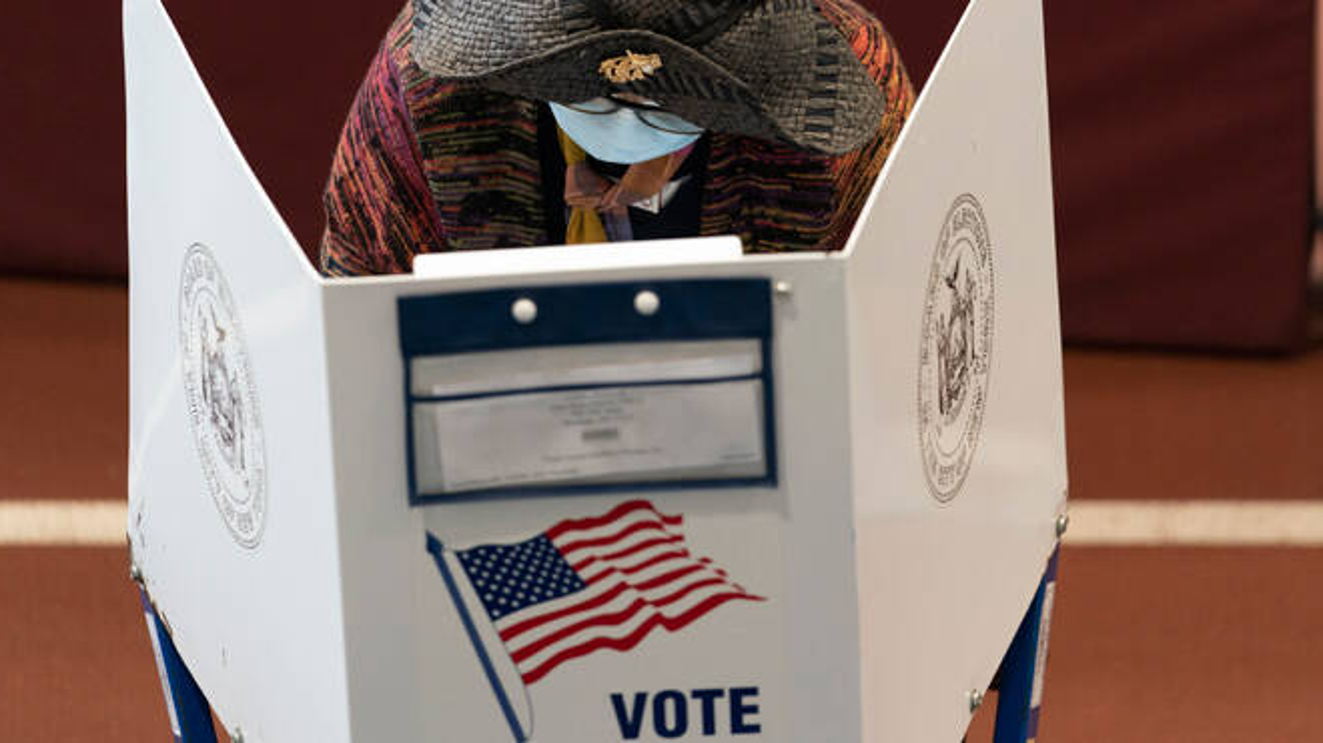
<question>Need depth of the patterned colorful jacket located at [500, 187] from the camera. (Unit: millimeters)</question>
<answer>2880 millimeters, roughly.</answer>
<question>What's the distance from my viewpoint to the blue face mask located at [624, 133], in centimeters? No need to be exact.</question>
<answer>Roughly 281 centimeters.</answer>
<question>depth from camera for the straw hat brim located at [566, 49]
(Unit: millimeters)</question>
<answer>2593 millimeters, roughly.</answer>
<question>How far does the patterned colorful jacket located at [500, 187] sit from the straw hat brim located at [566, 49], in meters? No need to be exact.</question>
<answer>I get 0.31 meters.</answer>
